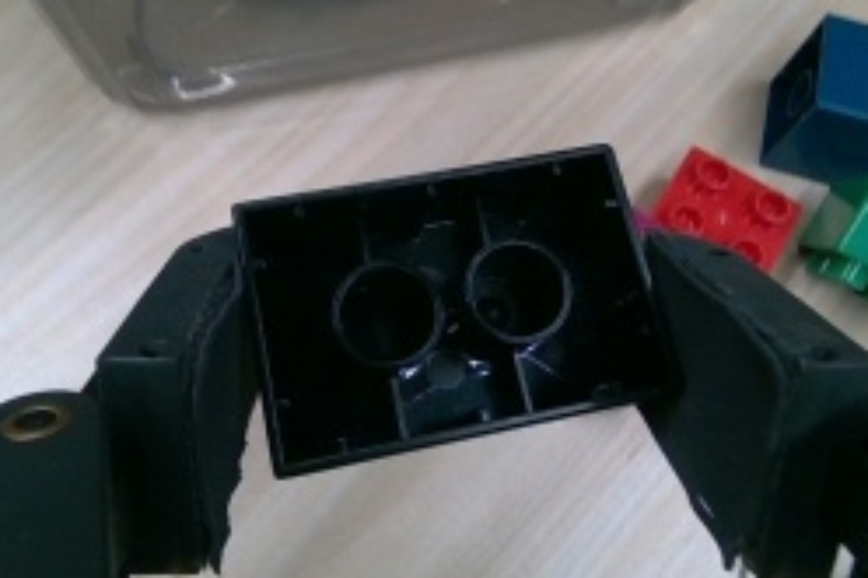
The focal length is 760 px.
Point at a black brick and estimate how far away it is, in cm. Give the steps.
Position in the image: (449, 310)
Edge pixels: (257, 342), (643, 258)
Apparent size = sqrt((643 - 257)^2 + (342 - 258)^2) = 395 px
Physical size: about 4.9 cm
Depth = focal length * physical size / apparent size = 760 * 4.9 / 395 = 9.4 cm
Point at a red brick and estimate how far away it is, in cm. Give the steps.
Position in the image: (726, 204)
Edge pixels: (670, 184), (793, 236)
Apparent size = sqrt((793 - 670)^2 + (236 - 184)^2) = 134 px
Physical size: about 3.3 cm
Depth = focal length * physical size / apparent size = 760 * 3.3 / 134 = 18.7 cm
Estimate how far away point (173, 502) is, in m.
0.075
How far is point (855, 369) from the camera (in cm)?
7.0
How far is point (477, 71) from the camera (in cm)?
23.2
